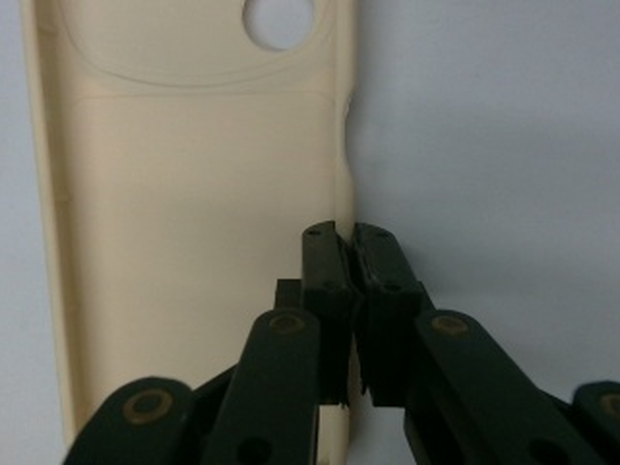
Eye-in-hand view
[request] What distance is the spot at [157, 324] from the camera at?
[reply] 11.4 cm
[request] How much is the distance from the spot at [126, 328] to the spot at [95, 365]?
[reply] 1.8 cm
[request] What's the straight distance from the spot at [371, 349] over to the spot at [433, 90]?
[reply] 6.5 cm
